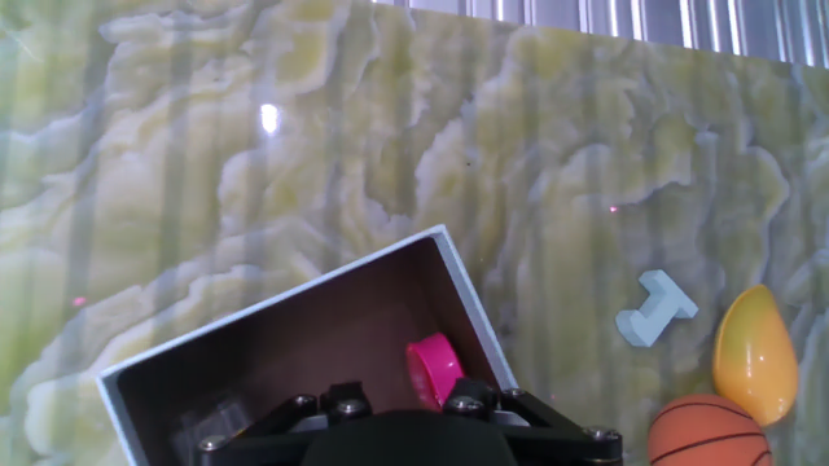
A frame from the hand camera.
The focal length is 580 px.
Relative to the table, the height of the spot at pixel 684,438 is 4 centimeters.
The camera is 31 centimeters above the table.
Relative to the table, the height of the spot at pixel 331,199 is 0 centimeters.
